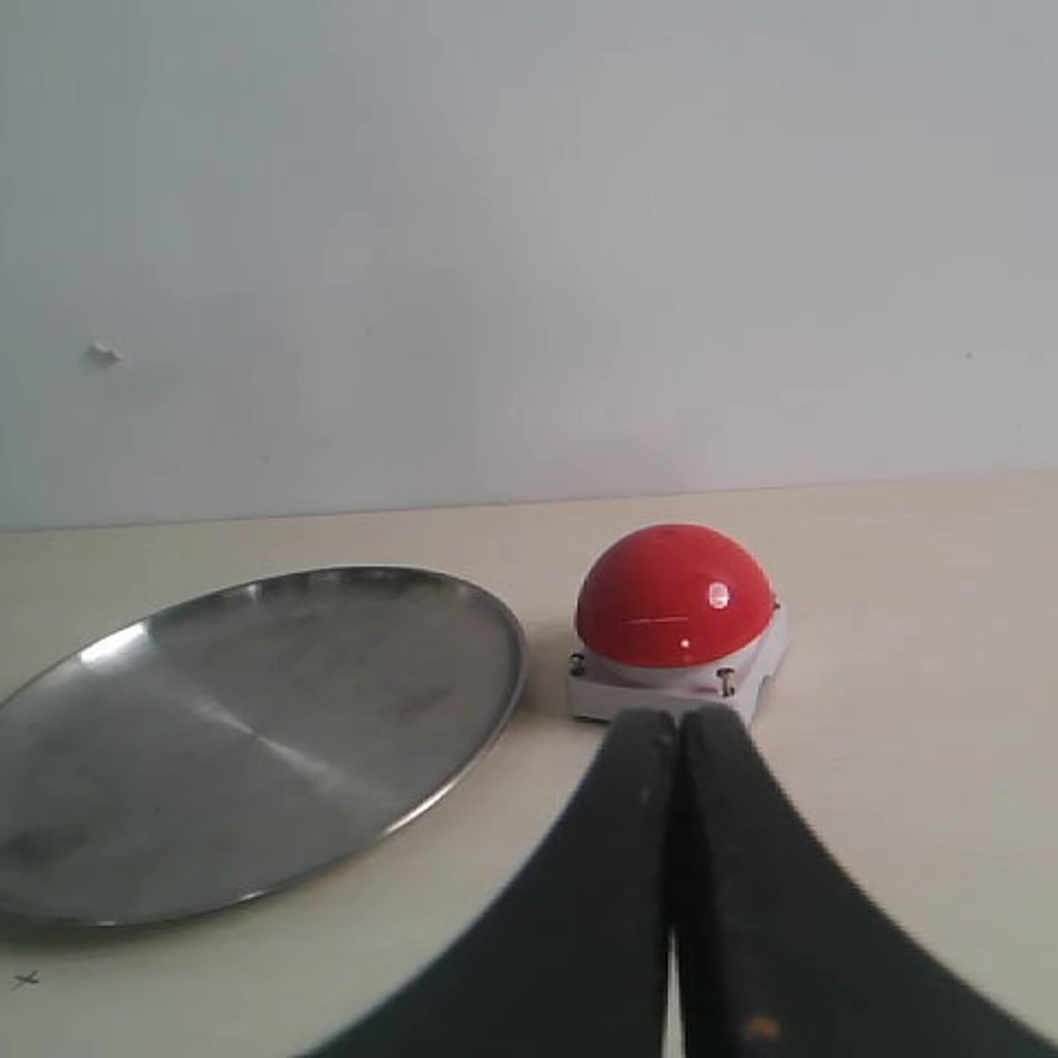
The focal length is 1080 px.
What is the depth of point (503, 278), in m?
0.661
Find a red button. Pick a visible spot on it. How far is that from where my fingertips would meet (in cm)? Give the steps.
Where the fingertips would meet: pixel (667, 774), depth ≈ 12.0 cm
Red button: pixel (671, 596), depth ≈ 46.5 cm
Forward = object depth − fingertip depth = 46.5 − 12.0 = 34.5 cm
Right of the fingertips ≈ 0.0 cm
Down from the fingertips ≈ 1.6 cm
Straight-line distance = √(forward² + right² + down²) = √(34.5² + 0.0² + 1.6²) = 34.5 cm
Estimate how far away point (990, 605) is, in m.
0.548
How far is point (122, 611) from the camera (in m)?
0.648
